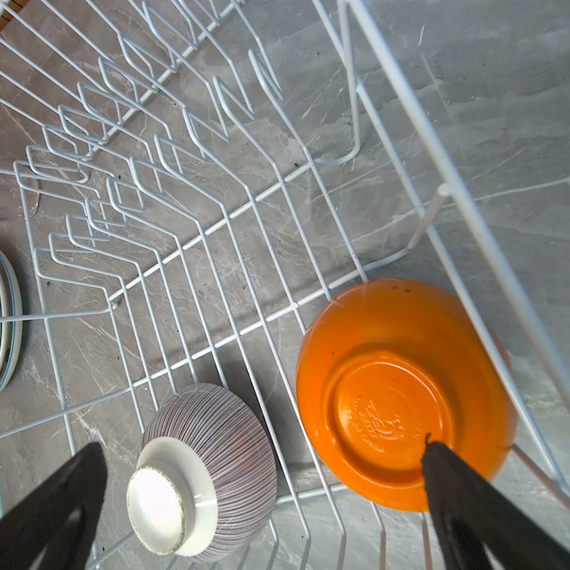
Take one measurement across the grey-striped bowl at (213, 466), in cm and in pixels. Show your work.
Actual size ≈ 9.7 cm
Opposite edges: (138, 455), (276, 496)
Size in the image = sqrt((276 - 138)^2 + (496 - 455)^2) = 144 px
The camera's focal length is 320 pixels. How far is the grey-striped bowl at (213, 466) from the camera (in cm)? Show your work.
Depth = focal length * actual size / size in the image = 320 * 9.7 / 144 = 21.6 cm
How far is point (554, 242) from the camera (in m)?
0.177
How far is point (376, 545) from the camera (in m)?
0.215
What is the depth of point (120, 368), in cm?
33.6
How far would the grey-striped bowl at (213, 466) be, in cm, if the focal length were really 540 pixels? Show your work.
Depth = focal length * actual size / size in the image = 540 * 9.7 / 144 = 36.4 cm
